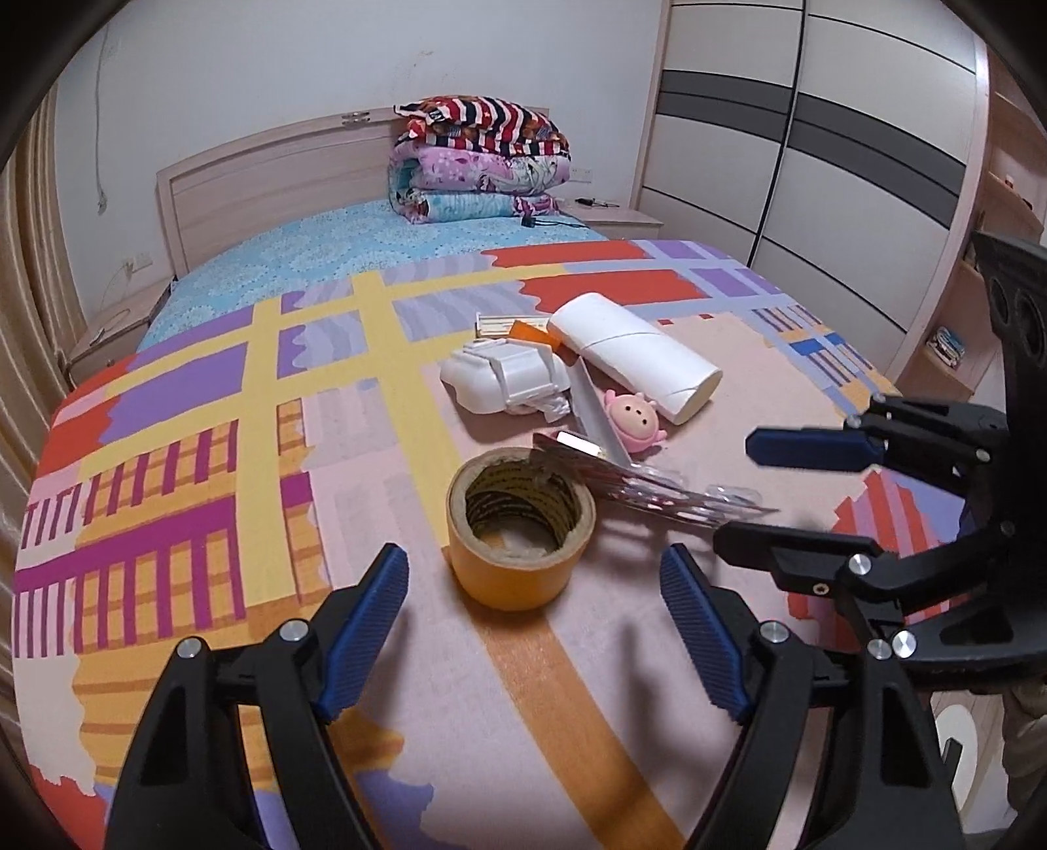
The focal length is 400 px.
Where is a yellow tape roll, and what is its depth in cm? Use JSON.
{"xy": [499, 485], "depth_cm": 14.6}
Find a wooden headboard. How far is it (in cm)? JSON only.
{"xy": [245, 187], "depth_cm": 105.5}
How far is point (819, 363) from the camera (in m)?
0.30
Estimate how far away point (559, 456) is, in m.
0.14
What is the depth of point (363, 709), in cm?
10.6
